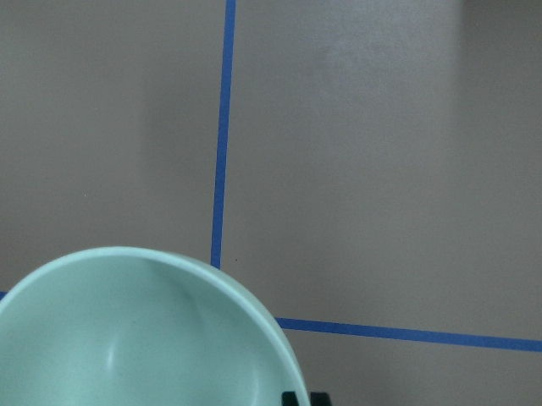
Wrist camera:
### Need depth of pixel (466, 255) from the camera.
That's 13.8 inches.

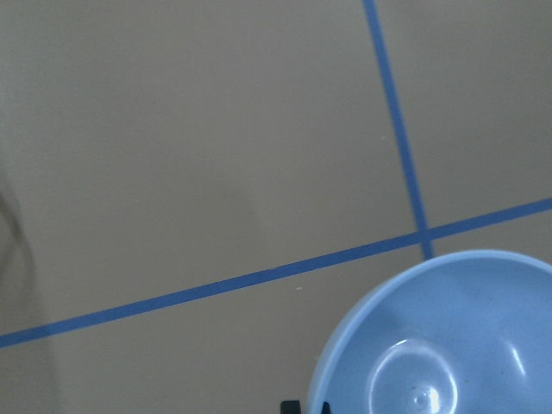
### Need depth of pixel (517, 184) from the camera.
That's 14.4 inches.

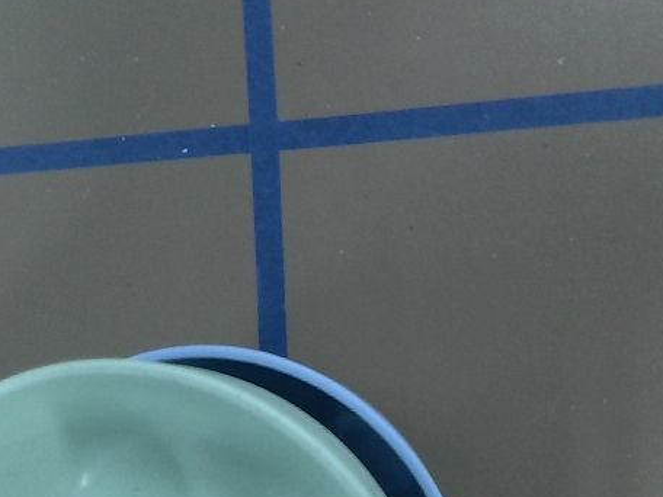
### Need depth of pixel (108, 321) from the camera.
That's 9.5 inches.

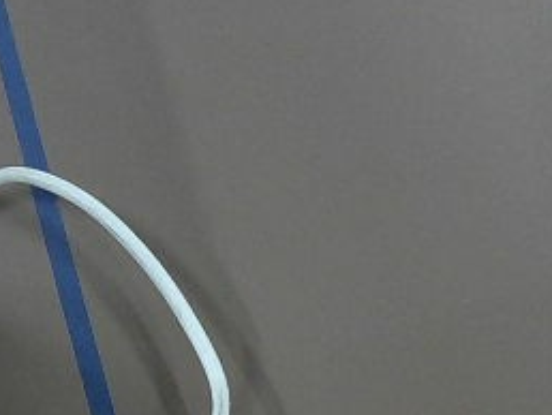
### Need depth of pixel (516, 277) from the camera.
That's 17.7 inches.

